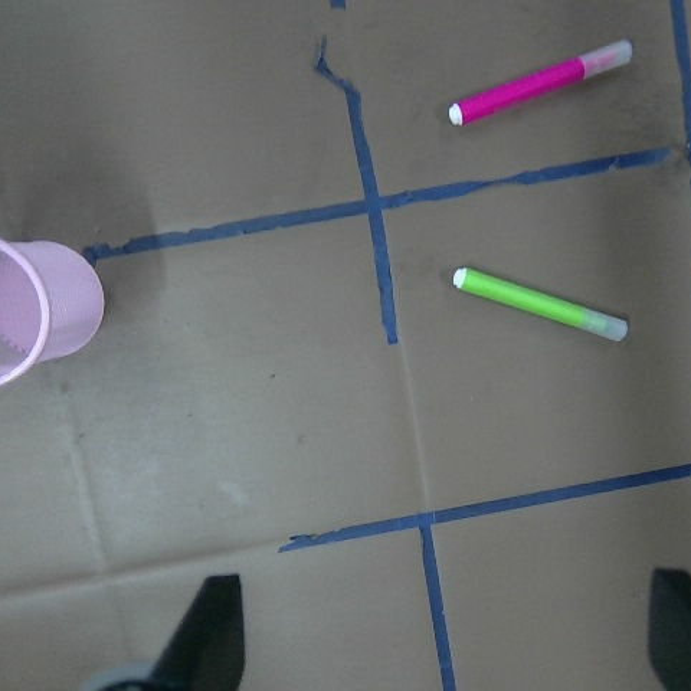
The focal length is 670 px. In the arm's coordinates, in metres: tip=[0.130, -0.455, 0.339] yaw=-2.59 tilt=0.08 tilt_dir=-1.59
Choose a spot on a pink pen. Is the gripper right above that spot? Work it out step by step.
Pink pen: at (612, 56)
Spot straight below the gripper: (391, 410)
Error right in the image ≈ 0.161 m
Error up in the image ≈ 0.254 m
Image right, in the arm's axes = (cos(yaw), sin(yaw)) = (cos(-2.59), sin(-2.59)) = (-0.852, -0.524)
Image up, in the arm's axes = (-sin(yaw), cos(yaw)) = (0.524, -0.852)
Move = error right × image right + error up × image up = 0.161 × (-0.852, -0.524) + 0.254 × (0.524, -0.852) = (-0.004, -0.301) m
Target = tip + move = (0.130, -0.455) + (-0.004, -0.301) = (0.126, -0.756) m
Length of the move = √((-0.004)² + (-0.301)²) = 0.301 m
Lined up (within 0.02 m)? 0.301 ≥ 0.02, so no
